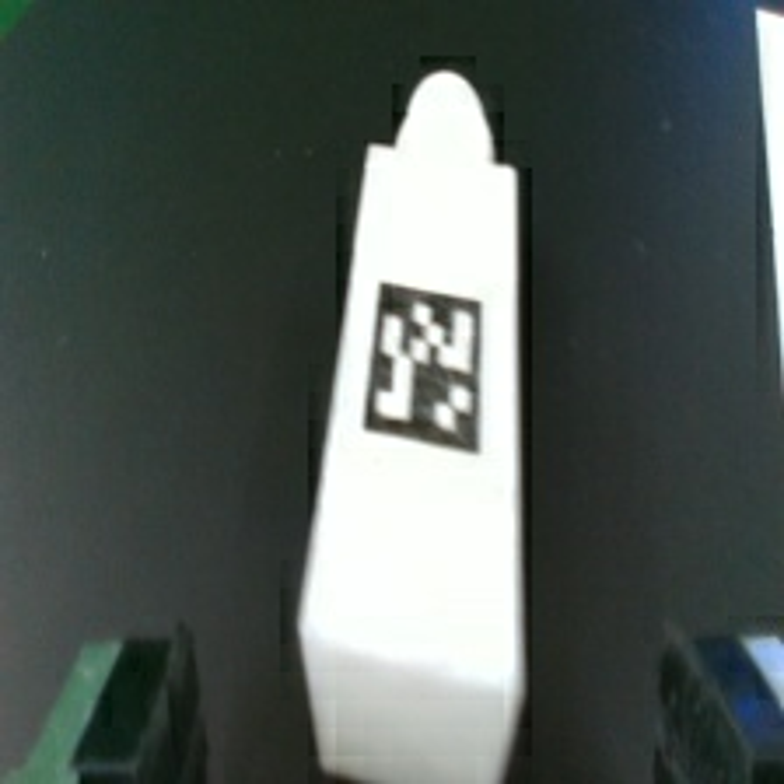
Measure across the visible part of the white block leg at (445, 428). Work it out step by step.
Physical size ~ 3.0 cm
Edges: (331, 430), (517, 428)
Apparent size = sqrt((517 - 331)**2 + (430 - 428)**2) = 186 px
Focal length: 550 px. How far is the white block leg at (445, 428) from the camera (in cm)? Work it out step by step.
Distance = focal length * physical size / apparent size = 550 * 3.0 / 186 = 8.9 cm
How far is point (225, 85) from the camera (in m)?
0.176
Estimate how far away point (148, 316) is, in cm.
14.1
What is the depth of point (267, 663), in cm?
10.7
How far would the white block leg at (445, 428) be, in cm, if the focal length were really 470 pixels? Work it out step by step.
Distance = focal length * physical size / apparent size = 470 * 3.0 / 186 = 7.6 cm
